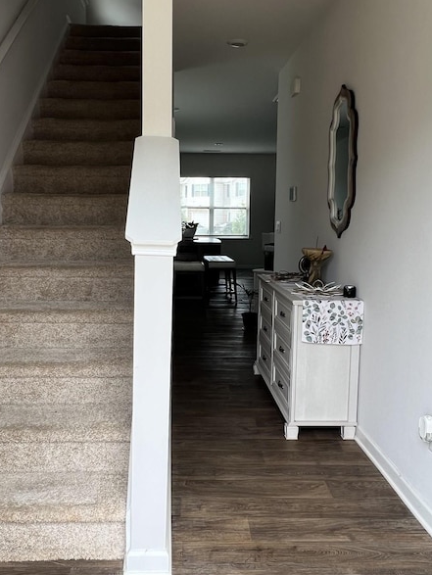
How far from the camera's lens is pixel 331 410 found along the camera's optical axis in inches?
112

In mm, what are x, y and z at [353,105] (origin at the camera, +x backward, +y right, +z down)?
(-2910, 781, -1042)

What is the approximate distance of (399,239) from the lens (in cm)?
234

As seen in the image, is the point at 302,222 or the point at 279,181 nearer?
the point at 302,222

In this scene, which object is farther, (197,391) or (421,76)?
(197,391)

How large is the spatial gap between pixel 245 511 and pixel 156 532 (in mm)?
513

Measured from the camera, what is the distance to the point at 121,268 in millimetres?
2730

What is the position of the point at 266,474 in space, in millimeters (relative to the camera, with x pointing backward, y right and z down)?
(-2437, 238, 879)

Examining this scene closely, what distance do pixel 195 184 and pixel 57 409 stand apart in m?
9.77

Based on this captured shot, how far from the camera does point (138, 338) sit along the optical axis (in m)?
1.63

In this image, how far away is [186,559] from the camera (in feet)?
5.96

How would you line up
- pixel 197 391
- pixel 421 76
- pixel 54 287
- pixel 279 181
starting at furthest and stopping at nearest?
1. pixel 279 181
2. pixel 197 391
3. pixel 54 287
4. pixel 421 76

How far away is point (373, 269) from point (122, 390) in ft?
4.58

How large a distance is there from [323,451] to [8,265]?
1.92 m

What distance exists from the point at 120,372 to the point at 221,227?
964 cm

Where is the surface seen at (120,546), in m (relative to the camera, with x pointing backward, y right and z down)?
(-1.82, -0.34, 0.91)

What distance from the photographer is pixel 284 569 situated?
1.78 metres

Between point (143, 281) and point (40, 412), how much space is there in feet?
3.03

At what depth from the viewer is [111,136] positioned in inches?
148

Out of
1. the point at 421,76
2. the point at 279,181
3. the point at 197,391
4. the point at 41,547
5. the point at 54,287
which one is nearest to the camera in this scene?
the point at 41,547

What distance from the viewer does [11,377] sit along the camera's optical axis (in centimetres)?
221

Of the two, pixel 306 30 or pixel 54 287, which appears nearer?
pixel 54 287

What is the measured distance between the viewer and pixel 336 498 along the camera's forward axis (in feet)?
7.35
